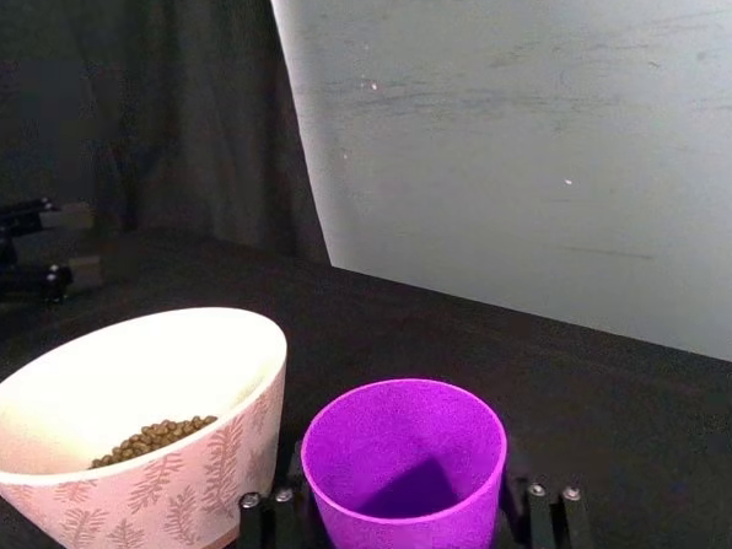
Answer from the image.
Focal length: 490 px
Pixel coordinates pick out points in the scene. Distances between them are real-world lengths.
[request] Between point x=93, y=458 and point x=350, y=441, what's the distance?
[reply] around 6.8 inches
[request] Between point x=55, y=484 and point x=162, y=541, what's the distance?
[reply] around 2.0 inches
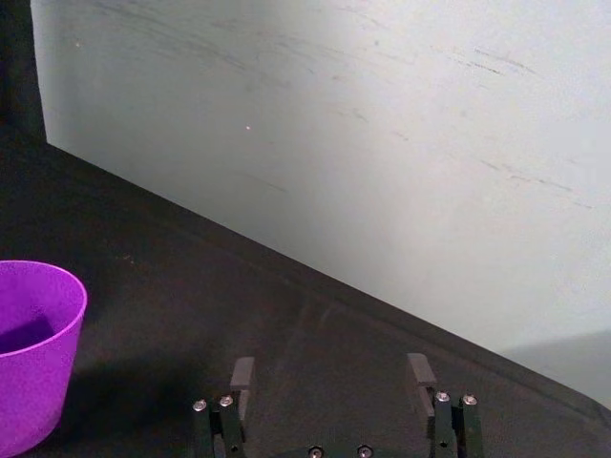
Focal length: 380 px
[request] Between point x=580, y=81 and point x=87, y=202, what's the distance?
[reply] around 26.1 inches
[request] Between point x=330, y=205 and point x=490, y=57, what's the distance?
[reply] around 13.8 inches
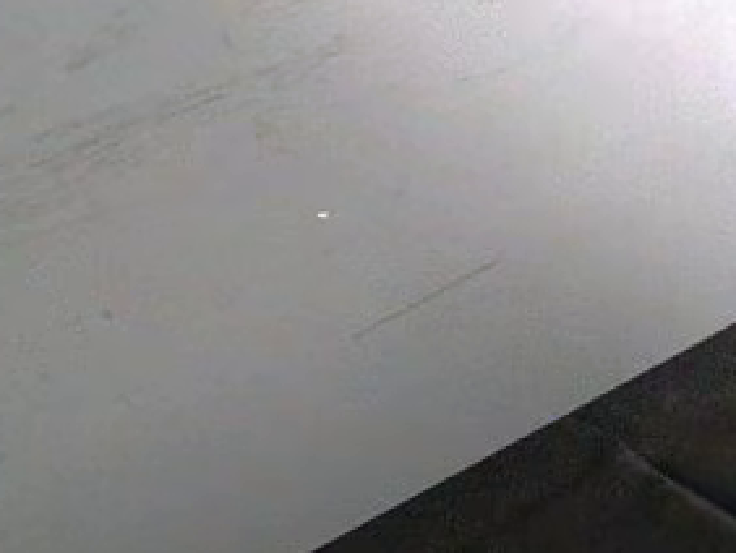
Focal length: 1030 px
[request] Between point x=43, y=306 and point x=324, y=19, what's the distance?
[reply] around 10.1 inches
[request] Between point x=340, y=225 and point x=552, y=460, what's the distance?
[reply] around 12.8 inches
